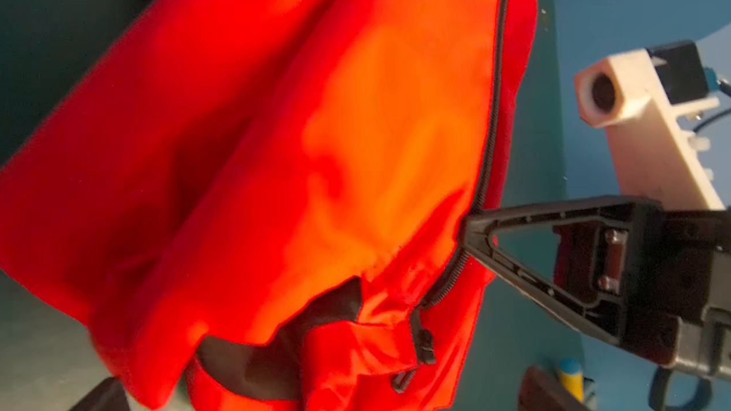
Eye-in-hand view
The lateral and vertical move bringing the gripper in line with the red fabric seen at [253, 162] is 0.8 inches left and 1.2 inches up.
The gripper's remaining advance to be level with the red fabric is 2.2 inches.
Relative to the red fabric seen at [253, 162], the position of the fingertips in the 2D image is lower.
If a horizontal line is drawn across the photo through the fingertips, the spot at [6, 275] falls above it.
